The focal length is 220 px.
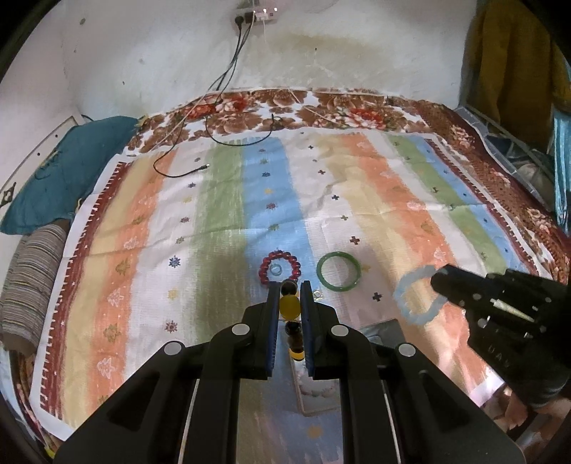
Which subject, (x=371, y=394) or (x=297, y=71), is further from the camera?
(x=297, y=71)

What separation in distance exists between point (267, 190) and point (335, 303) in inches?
11.46

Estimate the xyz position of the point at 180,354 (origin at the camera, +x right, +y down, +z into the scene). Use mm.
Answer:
(-38, 41, 61)

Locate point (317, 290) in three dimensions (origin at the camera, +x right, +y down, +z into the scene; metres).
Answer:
(0.044, 0.086, 0.338)

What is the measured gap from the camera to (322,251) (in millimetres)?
383

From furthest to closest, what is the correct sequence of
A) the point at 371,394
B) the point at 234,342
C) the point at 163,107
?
the point at 163,107 → the point at 234,342 → the point at 371,394

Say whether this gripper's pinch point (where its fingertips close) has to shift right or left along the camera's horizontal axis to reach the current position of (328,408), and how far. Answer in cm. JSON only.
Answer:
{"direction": "right", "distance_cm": 4.2}

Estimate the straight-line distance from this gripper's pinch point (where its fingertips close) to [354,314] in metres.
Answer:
0.223

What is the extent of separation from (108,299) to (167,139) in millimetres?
605

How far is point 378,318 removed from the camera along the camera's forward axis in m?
0.304

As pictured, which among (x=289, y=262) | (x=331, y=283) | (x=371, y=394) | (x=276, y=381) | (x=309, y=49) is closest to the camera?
(x=371, y=394)

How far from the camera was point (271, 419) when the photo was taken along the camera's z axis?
8.08 inches

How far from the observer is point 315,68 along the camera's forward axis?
74.6 centimetres

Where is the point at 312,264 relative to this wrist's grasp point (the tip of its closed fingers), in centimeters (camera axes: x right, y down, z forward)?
(4.0, 1.4, 23.7)

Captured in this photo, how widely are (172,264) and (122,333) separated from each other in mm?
159

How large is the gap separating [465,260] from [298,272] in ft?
1.229

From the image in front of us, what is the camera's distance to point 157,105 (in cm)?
73.7

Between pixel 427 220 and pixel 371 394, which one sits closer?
pixel 371 394

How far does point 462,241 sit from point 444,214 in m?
0.087

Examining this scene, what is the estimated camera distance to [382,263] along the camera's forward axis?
364mm

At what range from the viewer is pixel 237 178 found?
0.514 metres

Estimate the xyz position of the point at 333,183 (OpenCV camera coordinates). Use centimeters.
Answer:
(10.5, -12.4, 50.4)

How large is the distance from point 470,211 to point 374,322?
1.561 ft

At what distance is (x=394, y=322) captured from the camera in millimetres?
239

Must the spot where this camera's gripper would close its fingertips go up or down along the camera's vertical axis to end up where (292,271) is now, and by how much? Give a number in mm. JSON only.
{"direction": "down", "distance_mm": 25}

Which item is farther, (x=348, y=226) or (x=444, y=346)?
(x=348, y=226)

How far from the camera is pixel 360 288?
337 mm
